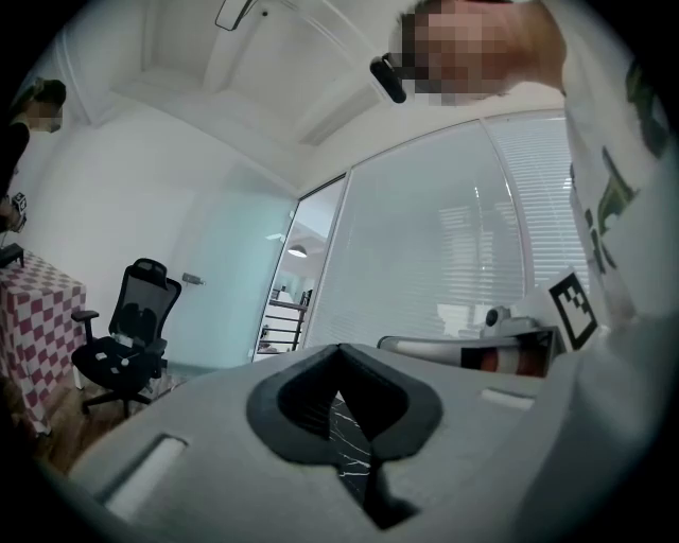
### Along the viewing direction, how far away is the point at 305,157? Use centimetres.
Looks like 212.2 cm.

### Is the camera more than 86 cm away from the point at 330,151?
yes

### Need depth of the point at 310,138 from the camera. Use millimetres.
Looks like 2136 mm.

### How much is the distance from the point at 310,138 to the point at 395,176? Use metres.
Roughly 2.057 m.

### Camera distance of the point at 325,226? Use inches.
95.8 in.

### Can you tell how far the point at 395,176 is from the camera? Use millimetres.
The point at 395,176 sits about 975 mm away.

